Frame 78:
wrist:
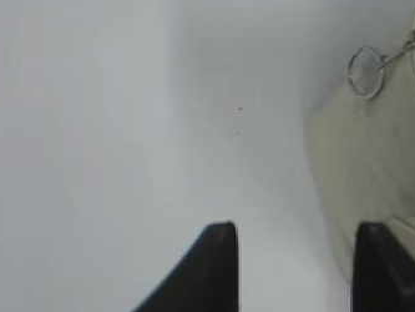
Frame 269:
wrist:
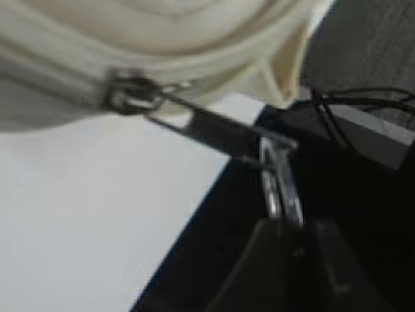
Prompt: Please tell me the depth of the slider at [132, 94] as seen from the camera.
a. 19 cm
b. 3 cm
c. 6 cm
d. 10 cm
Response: d

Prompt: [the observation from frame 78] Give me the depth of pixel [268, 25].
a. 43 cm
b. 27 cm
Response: a

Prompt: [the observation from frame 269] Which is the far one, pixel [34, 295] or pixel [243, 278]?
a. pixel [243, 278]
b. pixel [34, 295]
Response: b

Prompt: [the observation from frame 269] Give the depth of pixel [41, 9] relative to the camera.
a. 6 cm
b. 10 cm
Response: b

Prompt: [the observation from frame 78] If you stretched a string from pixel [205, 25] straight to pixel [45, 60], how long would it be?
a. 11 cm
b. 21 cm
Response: a

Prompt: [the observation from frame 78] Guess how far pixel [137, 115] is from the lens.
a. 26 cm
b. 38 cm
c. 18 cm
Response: b

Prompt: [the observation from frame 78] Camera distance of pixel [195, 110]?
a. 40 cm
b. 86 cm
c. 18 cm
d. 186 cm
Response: a

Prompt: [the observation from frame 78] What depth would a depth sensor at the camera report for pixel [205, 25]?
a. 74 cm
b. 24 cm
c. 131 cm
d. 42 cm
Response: d

